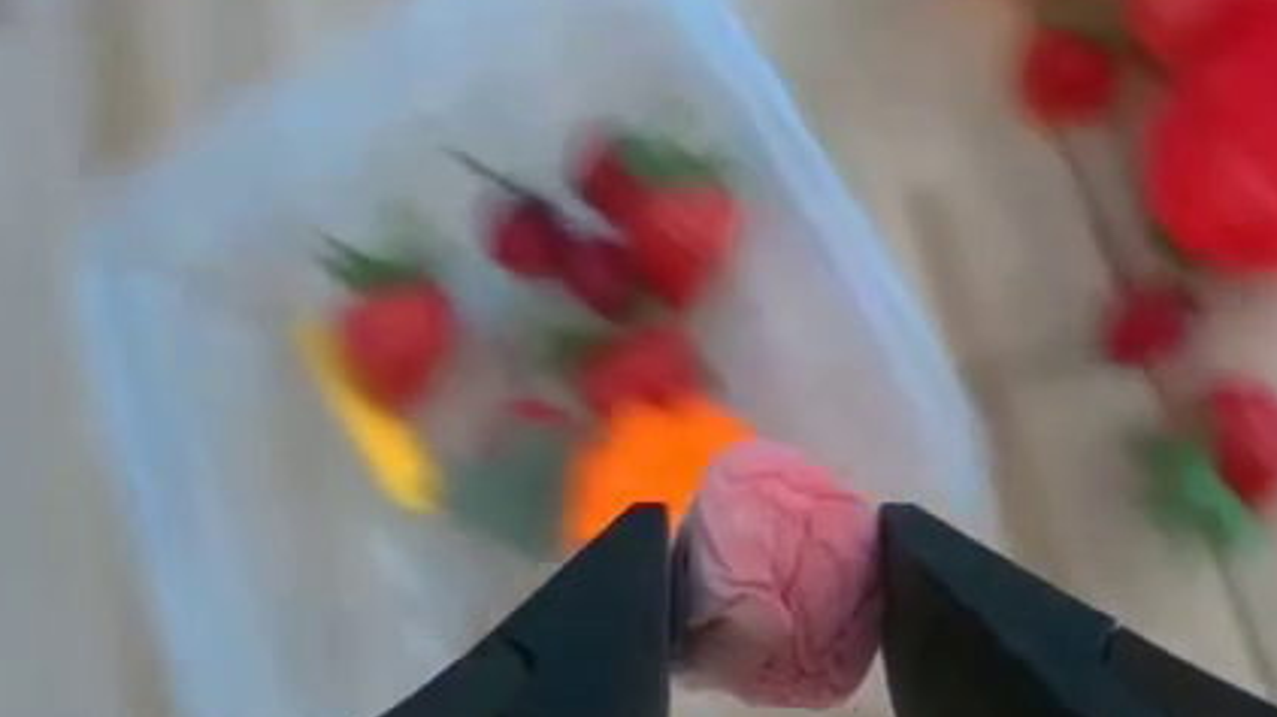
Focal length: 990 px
**Question:** Estimate the red cherry near 1066,77's real width, not how big it looks in the image.
A: 2 inches
B: 1 inch
**Answer:** B

**Question:** Which is farther away in this picture, the strawberry near 1257,437 or the red cherry near 1066,77?
A: the strawberry
B: the red cherry
**Answer:** B

